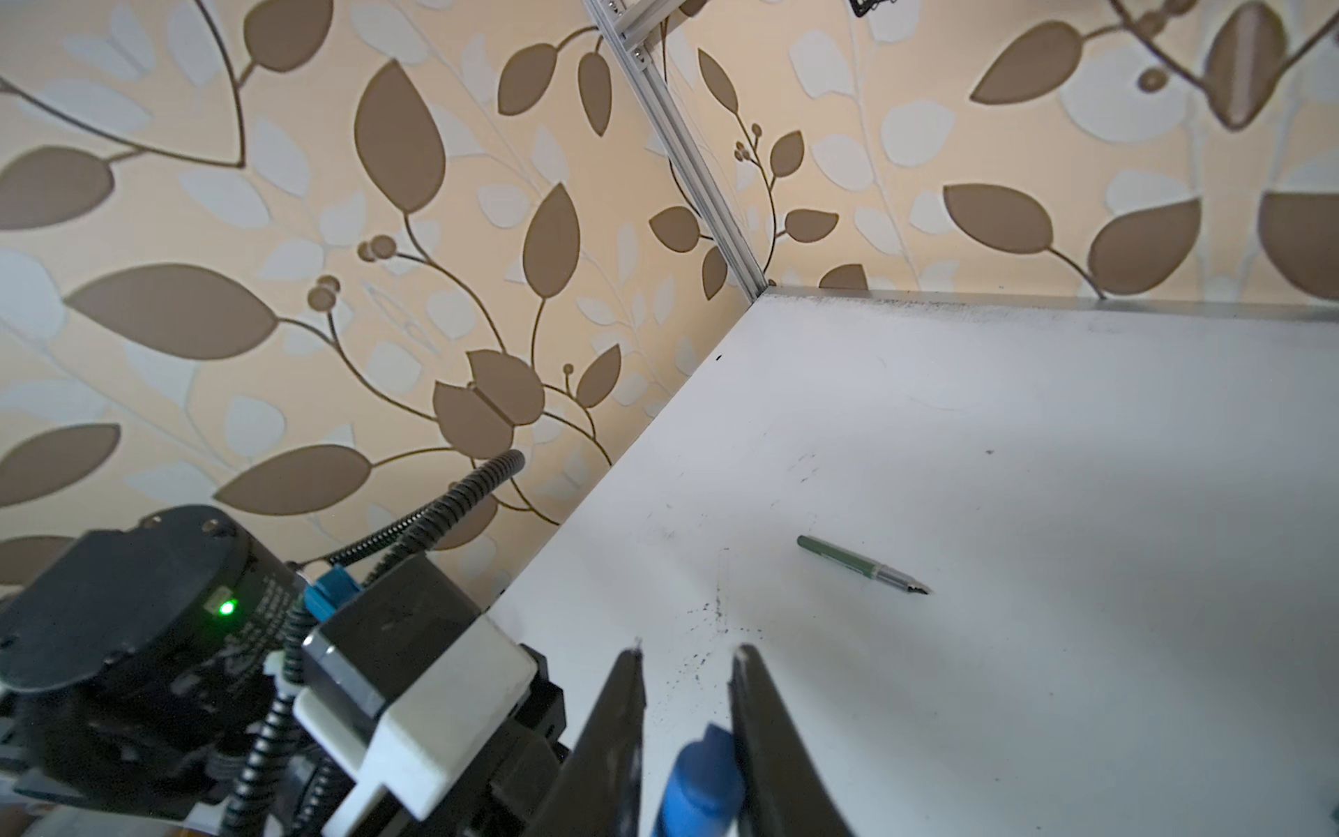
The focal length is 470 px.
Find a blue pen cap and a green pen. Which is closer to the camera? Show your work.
Blue pen cap: pixel (704, 792), depth ≈ 7.0 cm
Green pen: pixel (876, 570), depth ≈ 39.3 cm
Compare the depths: 7.0 < 39.3
Closer: blue pen cap
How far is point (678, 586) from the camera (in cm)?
50.9
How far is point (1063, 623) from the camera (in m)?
0.311
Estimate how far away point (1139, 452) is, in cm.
35.2
